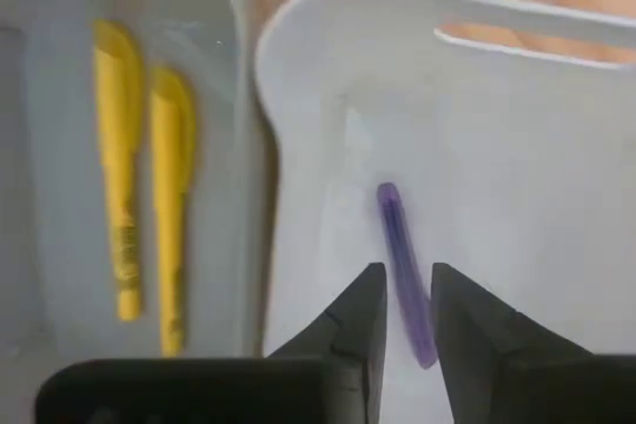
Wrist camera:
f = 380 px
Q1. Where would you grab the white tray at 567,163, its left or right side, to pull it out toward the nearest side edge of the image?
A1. right

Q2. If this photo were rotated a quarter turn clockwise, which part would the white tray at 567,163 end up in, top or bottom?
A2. bottom

